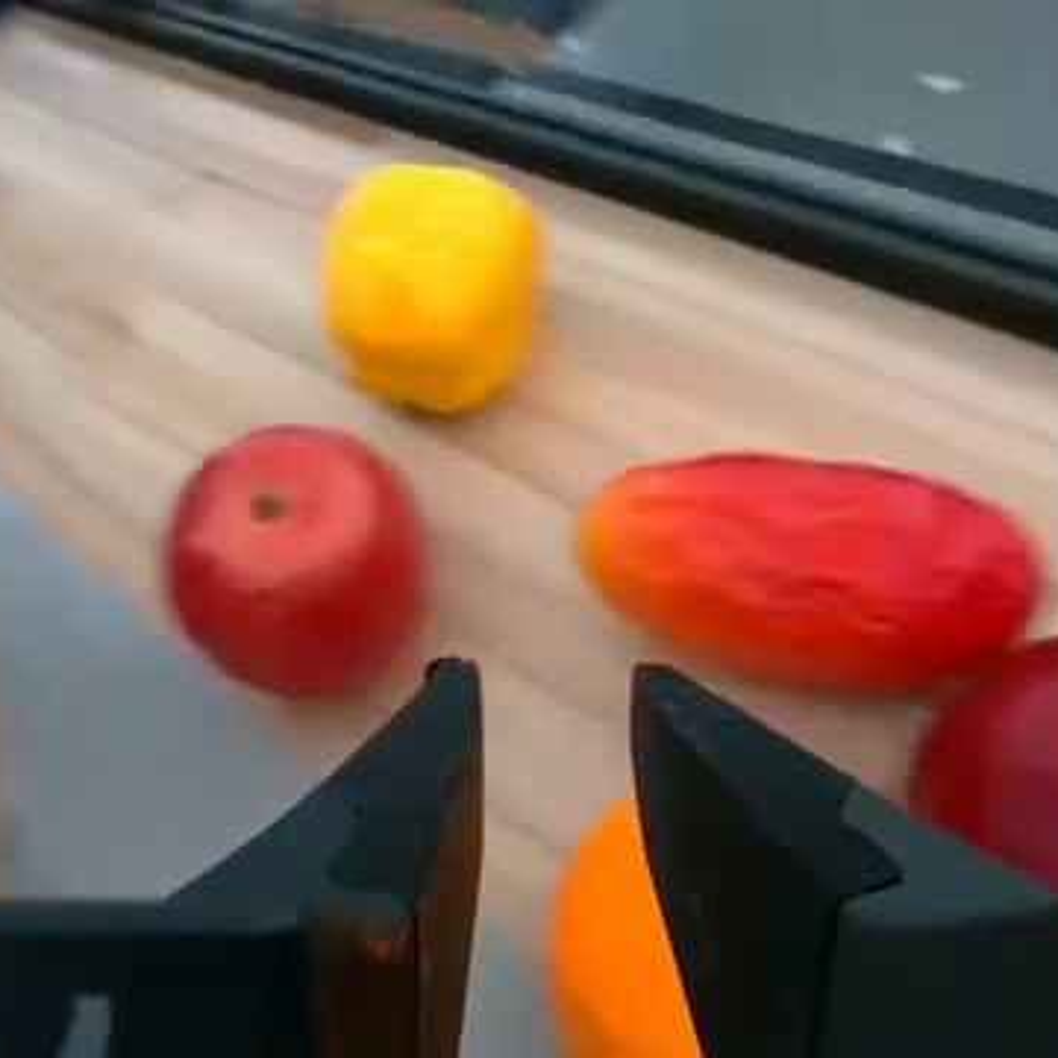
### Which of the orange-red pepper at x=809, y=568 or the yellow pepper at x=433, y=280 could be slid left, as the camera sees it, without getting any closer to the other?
The yellow pepper.

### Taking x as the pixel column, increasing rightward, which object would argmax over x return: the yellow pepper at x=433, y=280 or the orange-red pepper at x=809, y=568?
The orange-red pepper.

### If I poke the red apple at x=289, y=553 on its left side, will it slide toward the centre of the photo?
Yes.

